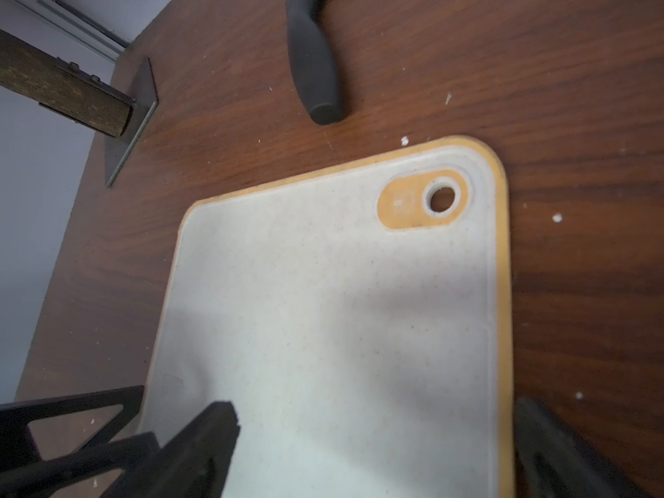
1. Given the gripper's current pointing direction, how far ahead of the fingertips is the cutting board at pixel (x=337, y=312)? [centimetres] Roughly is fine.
about 5cm
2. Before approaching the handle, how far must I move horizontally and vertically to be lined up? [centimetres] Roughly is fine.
left 3cm / up 10cm
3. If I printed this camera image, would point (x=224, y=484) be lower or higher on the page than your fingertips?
lower
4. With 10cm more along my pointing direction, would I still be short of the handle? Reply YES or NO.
YES
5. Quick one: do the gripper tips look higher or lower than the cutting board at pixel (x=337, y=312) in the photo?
lower
